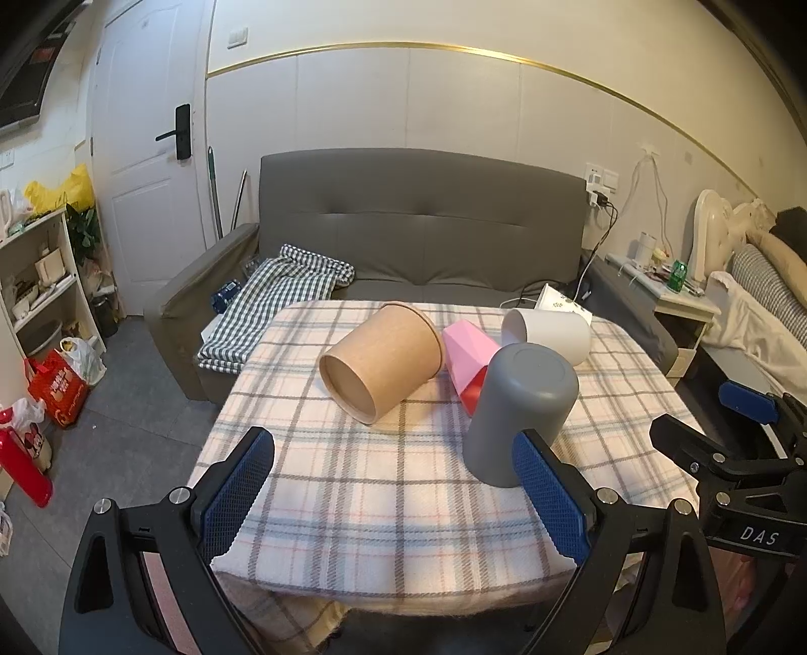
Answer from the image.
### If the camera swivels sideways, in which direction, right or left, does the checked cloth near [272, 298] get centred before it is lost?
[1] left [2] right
[1]

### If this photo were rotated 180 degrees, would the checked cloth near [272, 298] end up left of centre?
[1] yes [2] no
[2]

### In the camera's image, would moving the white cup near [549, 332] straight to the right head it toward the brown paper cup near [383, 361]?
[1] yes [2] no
[2]

